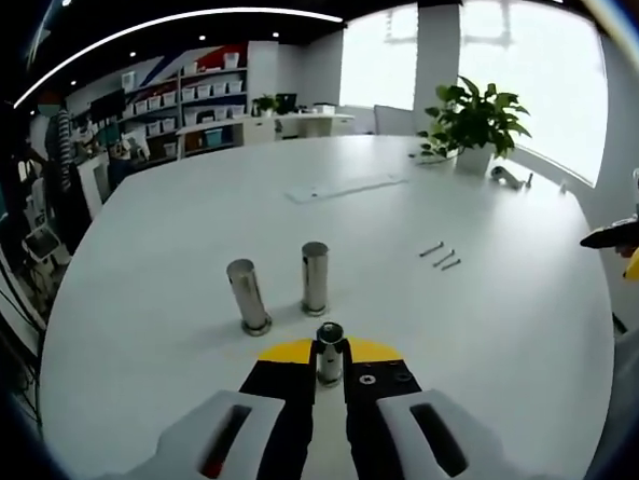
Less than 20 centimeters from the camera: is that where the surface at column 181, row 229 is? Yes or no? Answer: No
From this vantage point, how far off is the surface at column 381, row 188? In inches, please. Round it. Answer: 18 inches
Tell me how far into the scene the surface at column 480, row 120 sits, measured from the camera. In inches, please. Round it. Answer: 22 inches
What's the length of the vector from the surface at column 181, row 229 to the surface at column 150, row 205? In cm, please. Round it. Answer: 17 centimeters
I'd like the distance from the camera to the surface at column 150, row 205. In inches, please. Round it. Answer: 15 inches
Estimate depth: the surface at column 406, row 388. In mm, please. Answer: 62 millimeters
